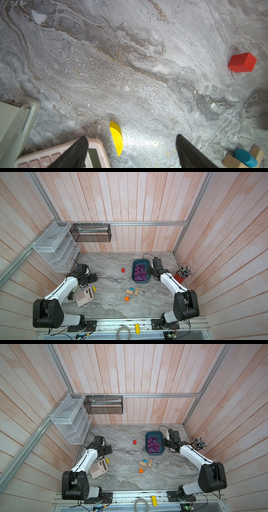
### Gripper needs to face the red cube seen at (242, 62). What's the shift across and up/down in cm? Digits only. Use signs: + is right and up.
(24.2, 3.8)

### distance from camera to the red cube seen at (242, 62) in cm? Digits only.
20.5

